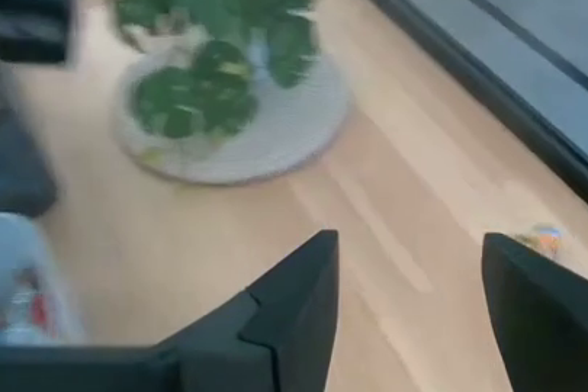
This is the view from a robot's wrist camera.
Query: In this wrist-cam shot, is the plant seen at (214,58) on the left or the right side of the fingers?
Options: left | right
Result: left
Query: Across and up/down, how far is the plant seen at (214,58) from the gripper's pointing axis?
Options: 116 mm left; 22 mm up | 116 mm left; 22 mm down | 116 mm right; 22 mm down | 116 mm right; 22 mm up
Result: 116 mm left; 22 mm up
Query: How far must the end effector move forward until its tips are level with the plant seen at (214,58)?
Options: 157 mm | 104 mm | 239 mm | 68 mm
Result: 239 mm
